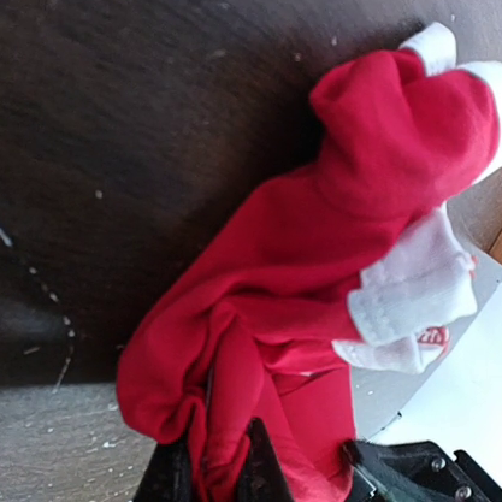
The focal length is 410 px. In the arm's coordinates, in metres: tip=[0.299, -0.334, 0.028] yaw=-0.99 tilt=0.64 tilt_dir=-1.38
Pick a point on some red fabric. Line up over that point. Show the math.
Red fabric: pixel (257, 312)
Where the gripper would land: (173, 378)
Offset right in the image ≈ 0.016 m
Offset up in the image ≈ 0.032 m
Image right, in the arm's axes = (cos(yaw), sin(yaw)) = (cos(-0.99), sin(-0.99)) = (0.549, -0.836)
Image up, in the arm's axes = (-sin(yaw), cos(yaw)) = (0.836, 0.549)
Move = offset right × image right + offset up × image up = 0.016 × (0.549, -0.836) + 0.032 × (0.836, 0.549) = (0.036, 0.004) m
Target = tip + move = (0.299, -0.334) + (0.036, 0.004) = (0.335, -0.330) m
Length of the move = √(0.036² + 0.004²) = 0.036 m
Lined up before the move (within 0.02 m)? 0.036 ≥ 0.02, so no
